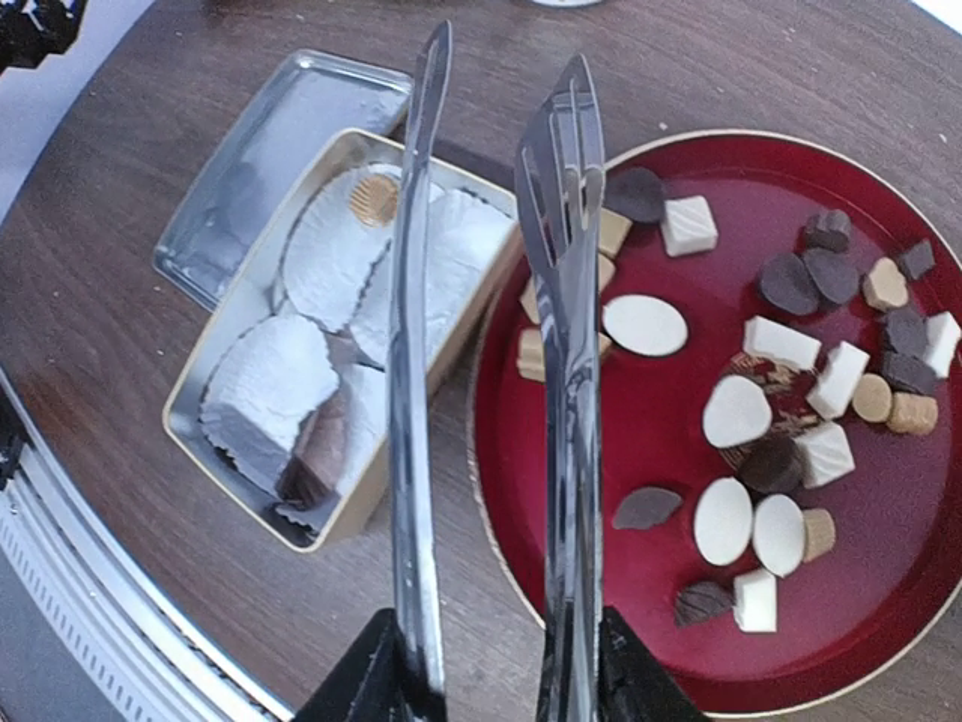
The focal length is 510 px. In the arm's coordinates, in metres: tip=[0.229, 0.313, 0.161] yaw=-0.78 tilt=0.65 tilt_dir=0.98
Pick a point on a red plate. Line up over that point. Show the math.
Red plate: pixel (863, 602)
Where the gripper would land: (541, 537)
Offset right in the image ≈ 0.176 m
Offset up in the image ≈ -0.055 m
Image right, in the arm's axes = (cos(yaw), sin(yaw)) = (cos(-0.78), sin(-0.78)) = (0.711, -0.703)
Image up, in the arm's axes = (-sin(yaw), cos(yaw)) = (0.703, 0.711)
Move = offset right * image right + offset up * image up = 0.176 * (0.711, -0.703) + (-0.055) * (0.703, 0.711) = (0.086, -0.163) m
Target = tip + move = (0.229, 0.313) + (0.086, -0.163) = (0.315, 0.150) m
Distance to move = sqrt(0.086^2 + (-0.163)^2) = 0.184 m
Lined up before the move (within 0.02 m)? 0.184 >= 0.02, so no
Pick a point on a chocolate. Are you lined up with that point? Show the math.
Chocolate: pixel (786, 286)
Where the gripper would land: (541, 537)
Offset right in the image ≈ 0.129 m
Offset up in the image ≈ 0.113 m
Image right, in the arm's axes = (cos(yaw), sin(yaw)) = (cos(-0.78), sin(-0.78)) = (0.711, -0.703)
Image up, in the arm's axes = (-sin(yaw), cos(yaw)) = (0.703, 0.711)
Move = offset right * image right + offset up * image up = 0.129 * (0.711, -0.703) + 0.113 * (0.703, 0.711) = (0.171, -0.010) m
Target = tip + move = (0.229, 0.313) + (0.171, -0.010) = (0.400, 0.303) m
Distance to move = sqrt(0.171^2 + (-0.010)^2) = 0.171 m
Lined up (within 0.02 m)? 0.171 >= 0.02, so no
